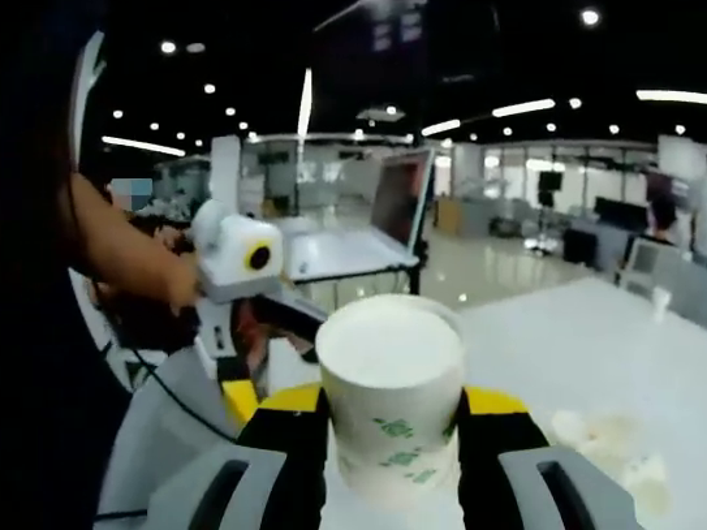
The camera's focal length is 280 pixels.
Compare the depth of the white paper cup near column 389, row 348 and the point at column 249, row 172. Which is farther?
the point at column 249, row 172
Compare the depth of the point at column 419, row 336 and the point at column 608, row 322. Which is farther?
the point at column 608, row 322
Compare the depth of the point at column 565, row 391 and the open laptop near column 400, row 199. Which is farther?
the open laptop near column 400, row 199
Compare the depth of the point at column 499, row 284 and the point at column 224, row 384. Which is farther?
the point at column 499, row 284
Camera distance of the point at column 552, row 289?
about 762 mm
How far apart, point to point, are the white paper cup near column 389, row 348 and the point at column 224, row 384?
about 132 mm
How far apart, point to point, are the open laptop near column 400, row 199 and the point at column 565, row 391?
about 550 mm
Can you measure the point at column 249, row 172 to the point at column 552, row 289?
about 6478 mm
